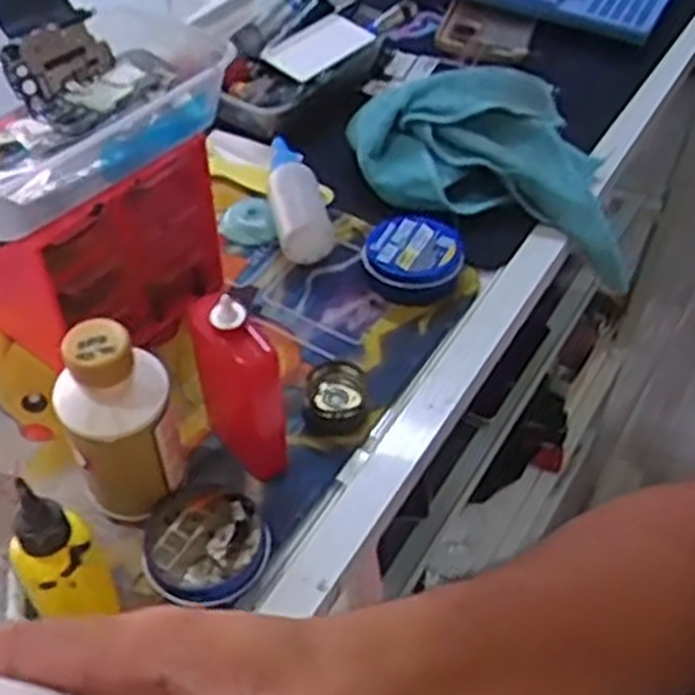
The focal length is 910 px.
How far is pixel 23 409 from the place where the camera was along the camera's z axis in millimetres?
529

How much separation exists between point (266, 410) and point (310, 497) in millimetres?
55

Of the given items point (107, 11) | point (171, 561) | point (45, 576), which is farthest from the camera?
point (107, 11)

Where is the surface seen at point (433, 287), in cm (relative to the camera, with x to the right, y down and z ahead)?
(5.4, -3.8, 57.8)

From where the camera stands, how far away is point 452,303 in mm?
582

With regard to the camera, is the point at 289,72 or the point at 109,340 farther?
the point at 289,72

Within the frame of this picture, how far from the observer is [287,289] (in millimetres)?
584

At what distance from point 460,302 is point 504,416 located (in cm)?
69.1

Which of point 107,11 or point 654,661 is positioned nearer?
point 654,661

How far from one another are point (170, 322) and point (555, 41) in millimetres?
432

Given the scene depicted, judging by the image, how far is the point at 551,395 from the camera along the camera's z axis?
137.2cm

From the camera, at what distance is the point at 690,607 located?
1.272ft

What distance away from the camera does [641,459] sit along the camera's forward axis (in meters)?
1.76

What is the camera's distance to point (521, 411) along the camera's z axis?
1.30 metres

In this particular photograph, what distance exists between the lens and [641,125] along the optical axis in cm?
105.5

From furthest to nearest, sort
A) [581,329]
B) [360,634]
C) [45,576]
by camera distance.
[581,329]
[45,576]
[360,634]

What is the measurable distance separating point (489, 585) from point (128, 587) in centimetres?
20.4

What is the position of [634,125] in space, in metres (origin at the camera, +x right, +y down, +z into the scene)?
(0.329, -0.254, 1.059)

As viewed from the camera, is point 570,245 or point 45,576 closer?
point 45,576

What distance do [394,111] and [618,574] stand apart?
14.03 inches

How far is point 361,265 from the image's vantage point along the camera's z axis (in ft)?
1.94

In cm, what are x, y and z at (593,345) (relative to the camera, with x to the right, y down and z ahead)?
(38.1, -0.3, 141.8)

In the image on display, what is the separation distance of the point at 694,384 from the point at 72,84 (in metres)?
1.50
